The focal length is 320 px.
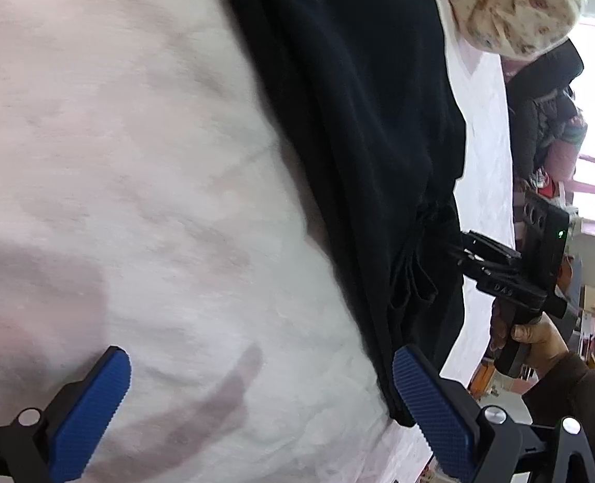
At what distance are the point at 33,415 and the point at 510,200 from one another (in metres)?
1.34

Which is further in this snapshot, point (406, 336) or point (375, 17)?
point (406, 336)

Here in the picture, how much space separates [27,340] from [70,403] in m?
0.03

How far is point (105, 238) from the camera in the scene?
94 millimetres

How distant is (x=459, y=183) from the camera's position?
42.9cm

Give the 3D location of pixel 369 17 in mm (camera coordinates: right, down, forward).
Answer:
(47, -134, 154)

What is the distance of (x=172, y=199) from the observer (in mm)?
113

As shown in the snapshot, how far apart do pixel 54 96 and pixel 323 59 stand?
108 mm

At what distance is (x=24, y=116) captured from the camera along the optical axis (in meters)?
0.07

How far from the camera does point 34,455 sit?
39 millimetres

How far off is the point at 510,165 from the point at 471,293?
66.6 cm

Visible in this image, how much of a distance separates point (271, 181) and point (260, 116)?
3.1 cm

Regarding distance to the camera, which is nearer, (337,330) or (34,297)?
(34,297)

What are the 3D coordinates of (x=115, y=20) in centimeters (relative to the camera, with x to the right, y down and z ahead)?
(-6.0, -8.0, 7.9)

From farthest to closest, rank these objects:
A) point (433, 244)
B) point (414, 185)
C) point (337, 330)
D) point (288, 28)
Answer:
point (433, 244), point (414, 185), point (337, 330), point (288, 28)

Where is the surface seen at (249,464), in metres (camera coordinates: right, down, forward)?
(-0.027, 0.144, 0.168)

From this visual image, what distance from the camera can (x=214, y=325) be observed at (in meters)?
0.14

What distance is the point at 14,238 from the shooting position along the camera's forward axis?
0.227 feet

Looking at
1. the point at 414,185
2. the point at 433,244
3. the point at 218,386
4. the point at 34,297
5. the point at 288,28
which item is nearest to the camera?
the point at 34,297

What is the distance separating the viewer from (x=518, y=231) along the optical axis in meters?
1.98

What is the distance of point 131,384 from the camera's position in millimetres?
106

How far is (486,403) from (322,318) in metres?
2.62

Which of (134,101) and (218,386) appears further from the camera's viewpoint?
(218,386)
